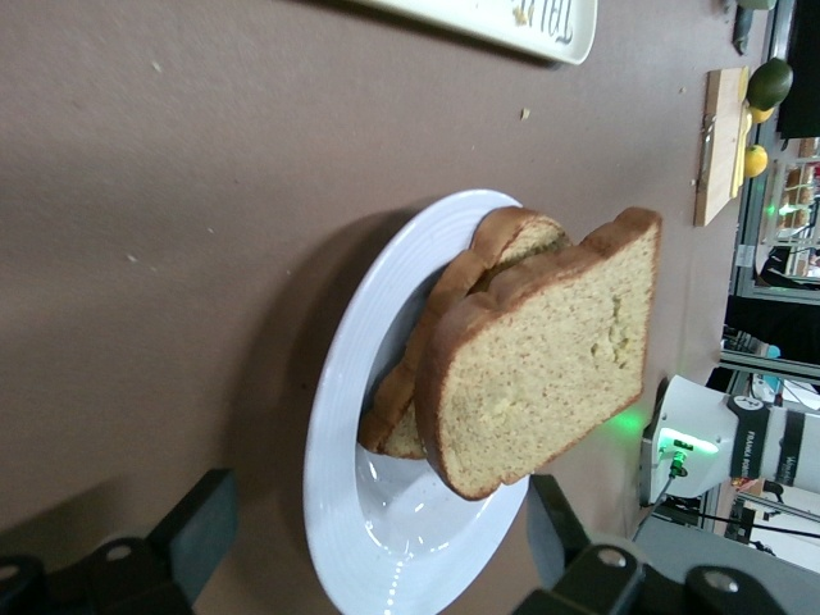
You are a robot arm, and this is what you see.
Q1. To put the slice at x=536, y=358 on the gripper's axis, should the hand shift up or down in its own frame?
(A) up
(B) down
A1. A

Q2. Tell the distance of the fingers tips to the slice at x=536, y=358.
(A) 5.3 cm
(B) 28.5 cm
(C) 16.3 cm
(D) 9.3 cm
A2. D

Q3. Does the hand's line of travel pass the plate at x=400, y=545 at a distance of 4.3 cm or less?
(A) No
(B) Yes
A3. A

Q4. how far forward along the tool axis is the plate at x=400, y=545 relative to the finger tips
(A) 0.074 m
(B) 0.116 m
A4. A

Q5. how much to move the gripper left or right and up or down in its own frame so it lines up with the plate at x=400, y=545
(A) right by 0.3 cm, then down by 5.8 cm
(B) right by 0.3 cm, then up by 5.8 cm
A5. A

